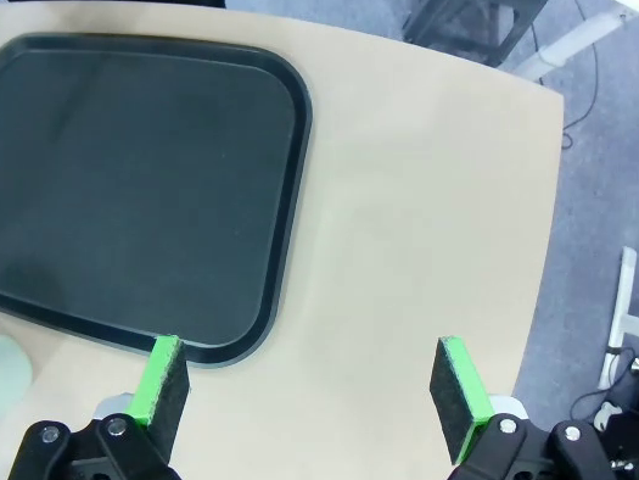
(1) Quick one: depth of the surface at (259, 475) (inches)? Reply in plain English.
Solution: Depth: 14.6 inches.
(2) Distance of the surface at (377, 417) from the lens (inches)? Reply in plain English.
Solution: I'd estimate 14.7 inches.
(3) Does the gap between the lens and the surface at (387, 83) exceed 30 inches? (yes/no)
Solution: no
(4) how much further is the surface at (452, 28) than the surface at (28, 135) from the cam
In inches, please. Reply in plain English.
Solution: 35.8 inches, approximately.
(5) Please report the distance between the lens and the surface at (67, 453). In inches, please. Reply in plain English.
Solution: Around 3.1 inches.
